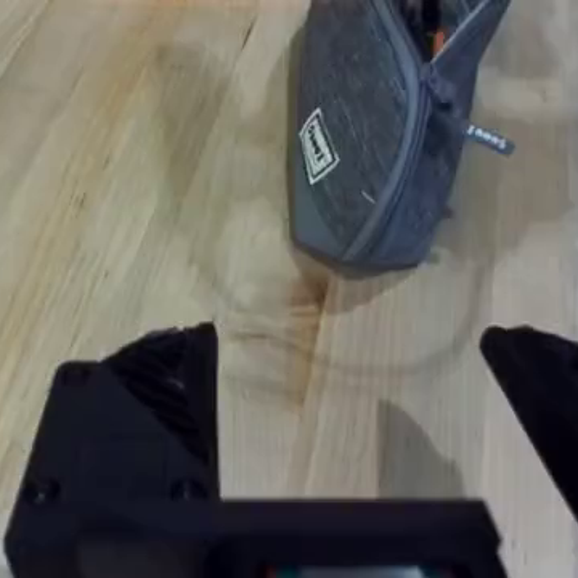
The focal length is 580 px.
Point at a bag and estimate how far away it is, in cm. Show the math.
Pixel: (387, 93)
Opposite edges: (296, 134), (498, 134)
Span in pixels = 498 − 296 = 202 px
Actual span ≈ 10.3 cm
Depth = focal length × actual span / span in pixels = 580 × 10.3 / 202 = 29.6 cm
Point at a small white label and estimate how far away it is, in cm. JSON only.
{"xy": [318, 153], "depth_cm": 31.1}
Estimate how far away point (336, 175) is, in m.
0.300
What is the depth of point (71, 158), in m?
0.344
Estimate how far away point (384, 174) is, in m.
0.275
